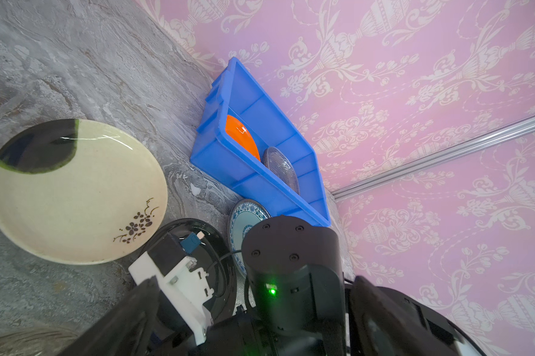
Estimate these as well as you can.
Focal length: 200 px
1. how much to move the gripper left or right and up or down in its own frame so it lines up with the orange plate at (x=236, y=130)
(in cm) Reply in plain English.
The in-plane displacement from the gripper axis to the orange plate at (x=236, y=130) amounts to 4.2 centimeters to the left and 3.9 centimeters down.
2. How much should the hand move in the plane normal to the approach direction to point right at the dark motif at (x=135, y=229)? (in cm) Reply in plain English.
The in-plane displacement from the gripper axis to the dark motif at (x=135, y=229) amounts to 14.1 centimeters to the left and 7.7 centimeters down.
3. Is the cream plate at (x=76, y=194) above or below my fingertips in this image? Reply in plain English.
In the image, the cream plate at (x=76, y=194) is above the fingertips.
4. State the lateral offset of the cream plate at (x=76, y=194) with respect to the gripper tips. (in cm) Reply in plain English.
The TCP must translate sideways to align with the cream plate at (x=76, y=194), by 18.5 centimeters to the left.
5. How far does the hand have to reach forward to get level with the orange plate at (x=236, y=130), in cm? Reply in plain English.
Depth-wise, along the approach, the orange plate at (x=236, y=130) lies in front of the fingers by 38.3 centimeters.
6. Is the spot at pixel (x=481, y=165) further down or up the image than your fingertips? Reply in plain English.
The spot at pixel (x=481, y=165) is further up in the image.
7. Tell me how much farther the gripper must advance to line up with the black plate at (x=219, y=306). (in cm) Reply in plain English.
The black plate at (x=219, y=306) lies ahead of the gripper tips, along the gripper axis, by 11.0 centimeters.
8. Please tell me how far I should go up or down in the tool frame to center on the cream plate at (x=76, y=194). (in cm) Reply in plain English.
The up/down move of the end effector in its own frame that lines it up with the cream plate at (x=76, y=194) is 2.7 centimeters down.
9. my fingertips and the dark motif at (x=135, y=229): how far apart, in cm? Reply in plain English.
Measured at the fingertips, my distance to the dark motif at (x=135, y=229) is 20.1 centimeters.
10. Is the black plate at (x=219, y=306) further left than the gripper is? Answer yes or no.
yes
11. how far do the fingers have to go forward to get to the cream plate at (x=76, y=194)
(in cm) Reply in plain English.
Ignoring sideways offset, the cream plate at (x=76, y=194) is ahead of the fingertips along the gripper's pointing direction by 11.6 centimeters.
